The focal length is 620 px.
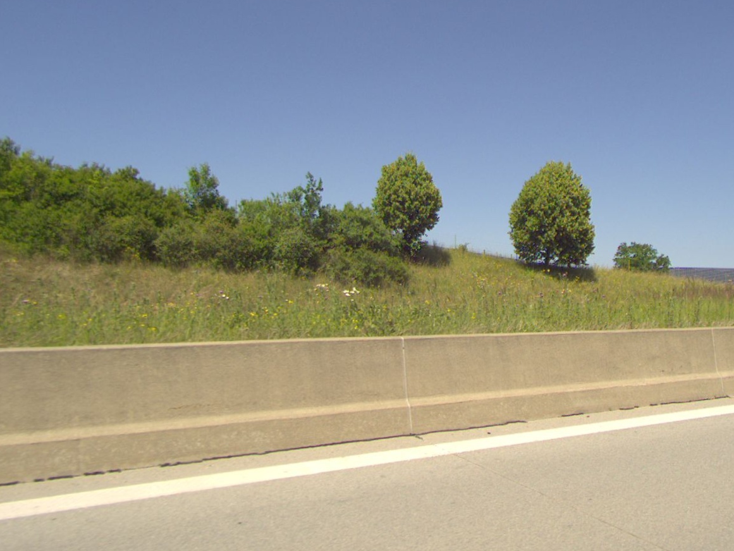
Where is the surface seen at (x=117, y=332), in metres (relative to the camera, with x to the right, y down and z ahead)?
(-2.28, 0.50, 5.93)

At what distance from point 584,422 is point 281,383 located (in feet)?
10.5

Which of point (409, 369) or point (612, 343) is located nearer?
point (409, 369)

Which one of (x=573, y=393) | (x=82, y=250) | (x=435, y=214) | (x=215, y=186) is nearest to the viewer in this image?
(x=573, y=393)

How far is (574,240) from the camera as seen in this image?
4322 centimetres

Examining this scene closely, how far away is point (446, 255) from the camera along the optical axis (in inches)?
1690

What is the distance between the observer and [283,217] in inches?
1471

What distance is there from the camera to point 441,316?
8.04 meters

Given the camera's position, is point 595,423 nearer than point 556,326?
Yes

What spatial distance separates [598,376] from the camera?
24.1ft

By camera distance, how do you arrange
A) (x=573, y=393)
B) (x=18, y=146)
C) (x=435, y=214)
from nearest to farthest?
(x=573, y=393), (x=18, y=146), (x=435, y=214)

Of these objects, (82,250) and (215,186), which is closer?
(82,250)

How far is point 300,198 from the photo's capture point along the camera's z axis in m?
38.1

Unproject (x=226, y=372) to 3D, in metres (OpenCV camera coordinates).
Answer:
(-1.21, 0.81, 5.52)

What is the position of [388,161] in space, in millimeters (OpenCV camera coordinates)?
(1480, -7204, 41171)

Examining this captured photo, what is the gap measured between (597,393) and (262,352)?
13.5 ft

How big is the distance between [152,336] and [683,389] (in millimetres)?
6592

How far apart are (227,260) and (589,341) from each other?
92.0 feet

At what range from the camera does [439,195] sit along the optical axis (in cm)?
4105

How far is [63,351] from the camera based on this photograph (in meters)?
4.94

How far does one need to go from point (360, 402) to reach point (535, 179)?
4051 cm

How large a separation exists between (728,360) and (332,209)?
3025 cm

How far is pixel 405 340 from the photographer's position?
6.24 metres
